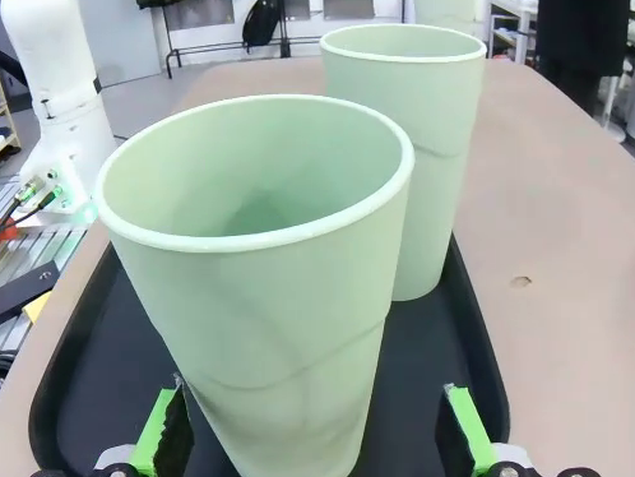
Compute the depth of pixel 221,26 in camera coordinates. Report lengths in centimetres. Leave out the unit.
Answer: 368.8
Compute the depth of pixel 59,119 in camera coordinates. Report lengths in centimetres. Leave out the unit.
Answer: 60.4
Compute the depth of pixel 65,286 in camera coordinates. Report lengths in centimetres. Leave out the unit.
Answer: 32.3
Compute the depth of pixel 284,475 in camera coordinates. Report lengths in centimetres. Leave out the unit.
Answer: 16.9
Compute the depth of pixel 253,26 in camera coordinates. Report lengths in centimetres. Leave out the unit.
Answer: 341.7
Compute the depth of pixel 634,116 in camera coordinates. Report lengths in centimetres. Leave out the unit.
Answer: 241.3
